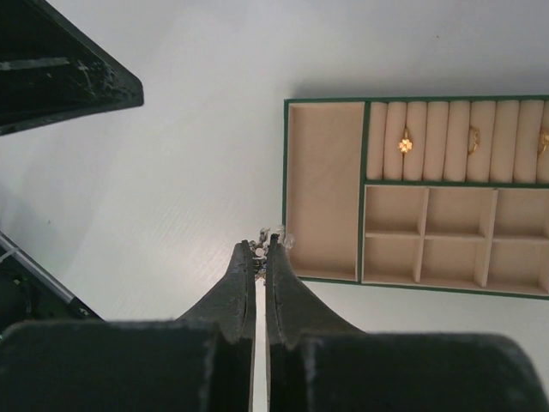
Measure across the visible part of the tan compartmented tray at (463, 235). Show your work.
Physical span: about 15.3 cm
Edges: (428, 288), (432, 97)
Span in the image = sqrt((432 - 428)^2 + (288 - 97)^2) = 191 px
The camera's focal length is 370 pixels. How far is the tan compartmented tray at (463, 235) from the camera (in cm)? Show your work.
Distance from the camera = focal length * physical span / span in the image = 370 * 15.3 / 191 = 29.6 cm
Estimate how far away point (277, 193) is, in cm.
34.0
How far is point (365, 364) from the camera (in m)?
0.031
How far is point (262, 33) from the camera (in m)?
0.325
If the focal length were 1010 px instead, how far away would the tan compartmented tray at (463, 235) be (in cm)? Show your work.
Distance from the camera = focal length * physical span / span in the image = 1010 * 15.3 / 191 = 80.9 cm
